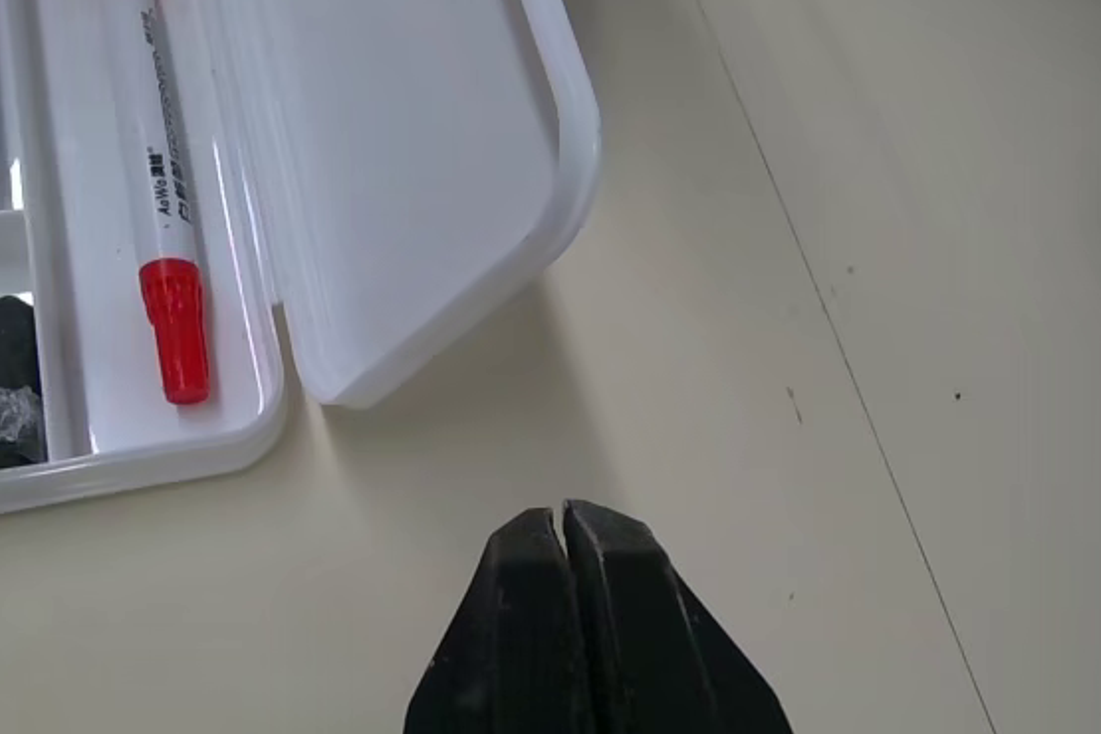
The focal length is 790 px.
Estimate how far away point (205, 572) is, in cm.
17.3
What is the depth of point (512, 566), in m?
0.079
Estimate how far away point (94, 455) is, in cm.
16.8
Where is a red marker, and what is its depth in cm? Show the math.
Position in the image: (159, 183)
Edge pixels: (129, 192), (188, 184)
Span in the image = √((188 - 129)² + (192 - 184)²) = 60 px
Real span ≈ 1.4 cm
Distance = focal length · real span / span in the image = 790 · 1.4 / 60 = 18.4 cm
